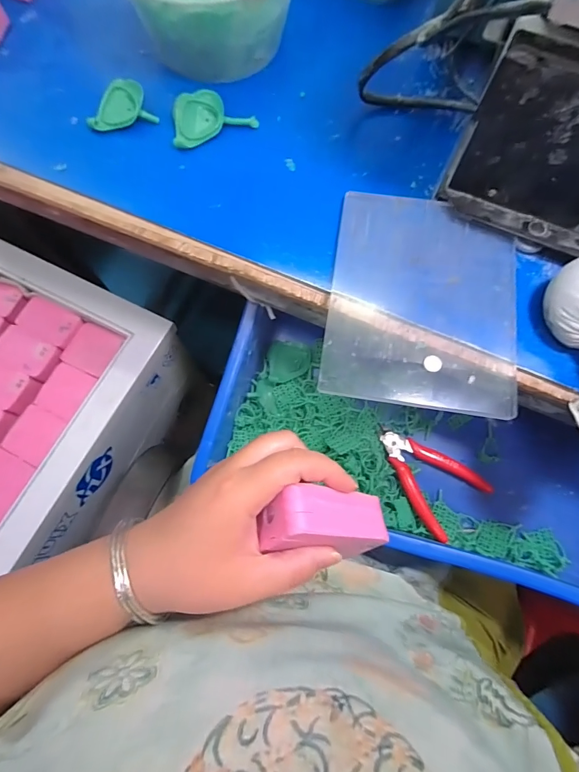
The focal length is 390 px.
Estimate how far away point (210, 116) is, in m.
0.33
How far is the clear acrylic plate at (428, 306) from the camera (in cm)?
29.1
